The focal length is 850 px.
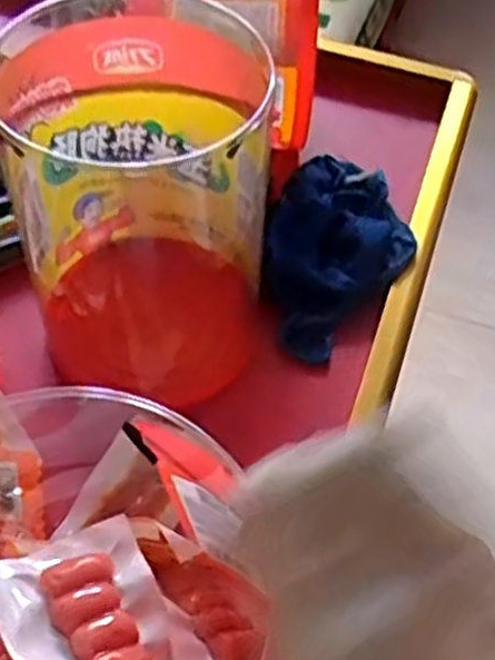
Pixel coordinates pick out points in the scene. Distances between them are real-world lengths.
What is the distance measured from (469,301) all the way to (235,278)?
1082 millimetres

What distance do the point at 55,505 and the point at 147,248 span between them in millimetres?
169

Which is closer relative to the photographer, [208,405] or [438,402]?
[208,405]

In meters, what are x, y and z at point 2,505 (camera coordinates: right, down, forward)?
(-0.128, 0.092, 0.437)

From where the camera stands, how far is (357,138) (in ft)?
2.372

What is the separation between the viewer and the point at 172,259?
532mm

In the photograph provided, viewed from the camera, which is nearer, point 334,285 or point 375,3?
point 334,285

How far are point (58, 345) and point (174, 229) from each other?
0.115 metres

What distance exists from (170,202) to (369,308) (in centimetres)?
14.5

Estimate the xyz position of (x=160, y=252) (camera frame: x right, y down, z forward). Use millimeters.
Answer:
(-53, -46, 530)

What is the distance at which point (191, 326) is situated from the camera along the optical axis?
527 mm

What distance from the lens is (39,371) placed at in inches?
21.87

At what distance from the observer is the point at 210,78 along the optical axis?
1.581 ft

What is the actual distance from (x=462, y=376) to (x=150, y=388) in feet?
3.236

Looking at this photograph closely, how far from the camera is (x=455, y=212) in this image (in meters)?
1.685

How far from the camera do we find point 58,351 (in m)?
0.524

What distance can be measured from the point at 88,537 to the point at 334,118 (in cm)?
45.7

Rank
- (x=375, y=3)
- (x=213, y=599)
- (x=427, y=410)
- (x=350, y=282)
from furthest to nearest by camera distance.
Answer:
(x=375, y=3), (x=427, y=410), (x=350, y=282), (x=213, y=599)

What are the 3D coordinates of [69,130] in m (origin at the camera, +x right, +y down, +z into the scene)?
(-0.102, -0.112, 0.506)

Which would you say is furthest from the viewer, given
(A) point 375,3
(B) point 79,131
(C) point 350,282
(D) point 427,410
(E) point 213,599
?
(A) point 375,3

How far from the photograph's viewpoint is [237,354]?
533 millimetres

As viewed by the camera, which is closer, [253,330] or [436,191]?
[253,330]

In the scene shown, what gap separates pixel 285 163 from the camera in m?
0.652
